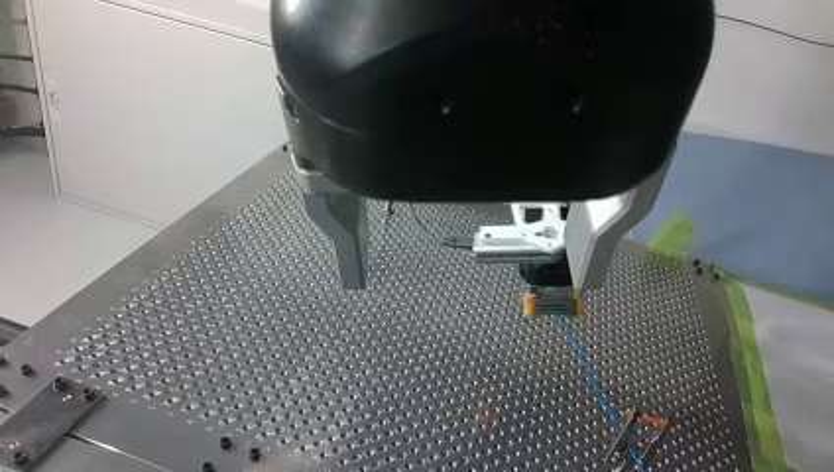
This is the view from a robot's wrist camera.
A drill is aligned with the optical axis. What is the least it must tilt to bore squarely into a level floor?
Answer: 60°
